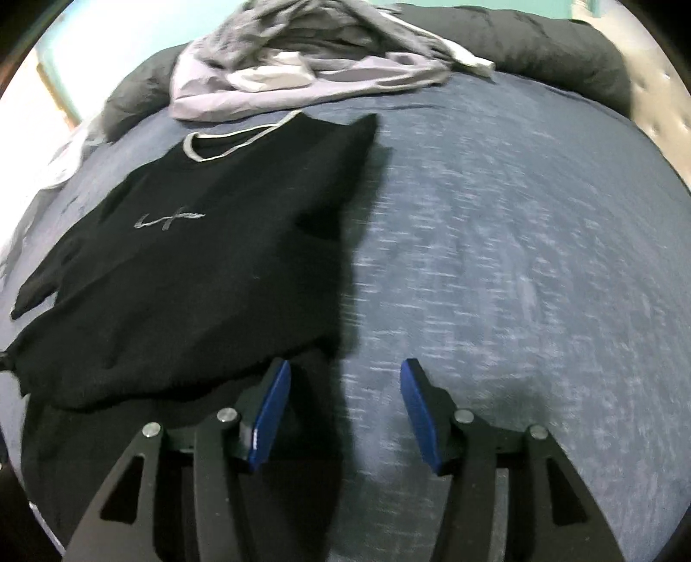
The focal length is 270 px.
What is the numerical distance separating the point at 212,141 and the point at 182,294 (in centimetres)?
26.0

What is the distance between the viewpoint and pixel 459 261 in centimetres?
15.5

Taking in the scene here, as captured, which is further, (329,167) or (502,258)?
(329,167)

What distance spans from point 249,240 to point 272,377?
0.099 m

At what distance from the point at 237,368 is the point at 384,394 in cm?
7.6

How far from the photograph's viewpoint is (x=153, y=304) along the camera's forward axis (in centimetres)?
15.6

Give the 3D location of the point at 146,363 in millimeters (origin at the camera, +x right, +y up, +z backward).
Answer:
(-126, -40, -132)

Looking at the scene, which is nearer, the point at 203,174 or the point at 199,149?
the point at 203,174

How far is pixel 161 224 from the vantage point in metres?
0.205

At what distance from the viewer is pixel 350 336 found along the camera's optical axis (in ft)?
0.478

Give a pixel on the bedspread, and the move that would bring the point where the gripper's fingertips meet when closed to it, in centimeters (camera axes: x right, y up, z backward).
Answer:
[518, 260], offset (11.5, 6.3, -1.9)

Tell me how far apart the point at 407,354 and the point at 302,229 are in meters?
0.097

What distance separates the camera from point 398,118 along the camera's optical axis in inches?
10.07

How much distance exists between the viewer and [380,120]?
257 mm

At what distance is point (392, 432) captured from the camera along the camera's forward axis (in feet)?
0.385

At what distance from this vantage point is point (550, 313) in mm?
128

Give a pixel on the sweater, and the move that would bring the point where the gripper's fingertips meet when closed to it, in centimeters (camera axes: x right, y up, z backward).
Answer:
[194, 268], offset (-10.6, 5.9, -3.7)

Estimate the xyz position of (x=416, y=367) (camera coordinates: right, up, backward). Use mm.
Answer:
(30, -28, -107)

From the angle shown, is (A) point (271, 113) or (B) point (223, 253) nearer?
(B) point (223, 253)
